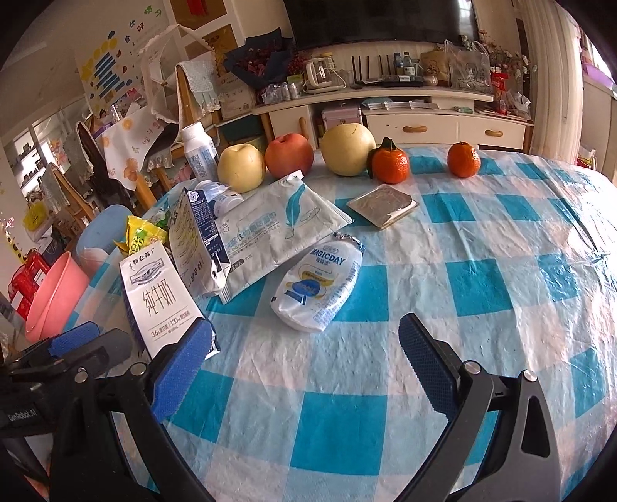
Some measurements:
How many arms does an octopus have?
An octopus has eight arms.
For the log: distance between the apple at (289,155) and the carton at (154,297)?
around 0.266 metres
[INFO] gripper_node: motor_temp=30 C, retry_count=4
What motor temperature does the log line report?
The log line reports a motor temperature of 30 C.
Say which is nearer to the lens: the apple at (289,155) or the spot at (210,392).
the spot at (210,392)
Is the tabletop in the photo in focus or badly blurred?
Mostly in focus
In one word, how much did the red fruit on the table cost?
Unknown
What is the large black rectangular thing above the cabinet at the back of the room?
A television screen
